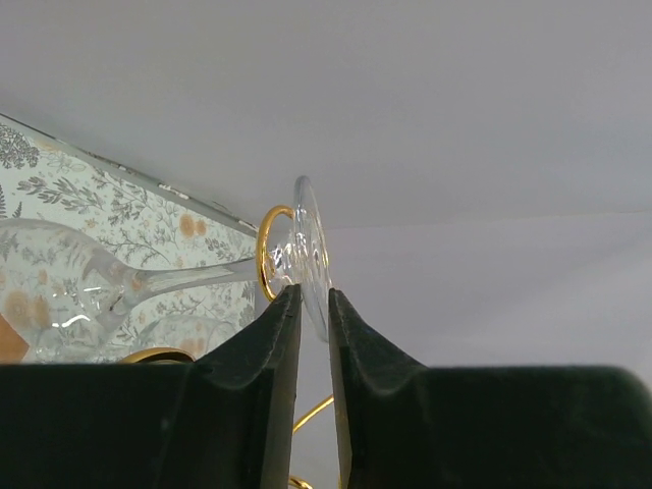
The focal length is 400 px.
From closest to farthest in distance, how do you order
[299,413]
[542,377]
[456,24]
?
[542,377], [456,24], [299,413]

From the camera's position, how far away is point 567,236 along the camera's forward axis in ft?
2.519

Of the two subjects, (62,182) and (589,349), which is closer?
(62,182)

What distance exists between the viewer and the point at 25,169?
41.0 centimetres

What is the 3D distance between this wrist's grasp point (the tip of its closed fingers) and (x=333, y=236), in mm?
780

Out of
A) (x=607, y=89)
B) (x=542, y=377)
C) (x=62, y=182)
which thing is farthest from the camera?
(x=62, y=182)

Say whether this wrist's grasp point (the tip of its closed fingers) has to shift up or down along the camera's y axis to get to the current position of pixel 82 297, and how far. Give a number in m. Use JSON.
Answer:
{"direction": "down", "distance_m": 0.038}

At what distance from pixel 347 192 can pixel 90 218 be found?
38.7 cm

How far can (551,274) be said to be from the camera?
75.6 cm

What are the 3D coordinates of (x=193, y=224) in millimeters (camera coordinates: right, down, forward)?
(-214, -40, 683)

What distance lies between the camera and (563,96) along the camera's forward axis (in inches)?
15.38

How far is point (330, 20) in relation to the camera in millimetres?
292

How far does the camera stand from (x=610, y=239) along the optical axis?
74.3cm

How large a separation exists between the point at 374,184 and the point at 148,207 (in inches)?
13.64

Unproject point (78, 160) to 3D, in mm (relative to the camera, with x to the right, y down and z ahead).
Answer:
(-285, -105, 472)

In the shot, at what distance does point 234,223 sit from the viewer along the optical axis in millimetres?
823

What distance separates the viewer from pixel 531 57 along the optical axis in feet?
1.100

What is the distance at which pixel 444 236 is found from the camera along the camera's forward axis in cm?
84.7

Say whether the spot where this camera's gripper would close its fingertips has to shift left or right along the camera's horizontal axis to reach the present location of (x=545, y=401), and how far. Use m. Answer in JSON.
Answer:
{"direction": "right", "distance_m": 0.020}

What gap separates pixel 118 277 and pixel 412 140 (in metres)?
0.410

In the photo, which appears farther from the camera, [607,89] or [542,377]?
[607,89]

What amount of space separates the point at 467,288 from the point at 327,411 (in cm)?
38.0

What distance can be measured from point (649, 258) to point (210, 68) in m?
0.805

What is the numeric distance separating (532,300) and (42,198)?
2.596ft

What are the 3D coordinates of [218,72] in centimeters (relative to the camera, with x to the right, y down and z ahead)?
(-8.9, -15.6, 35.4)

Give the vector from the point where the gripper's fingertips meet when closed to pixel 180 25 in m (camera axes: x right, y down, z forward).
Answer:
(-0.102, -0.185, 0.148)
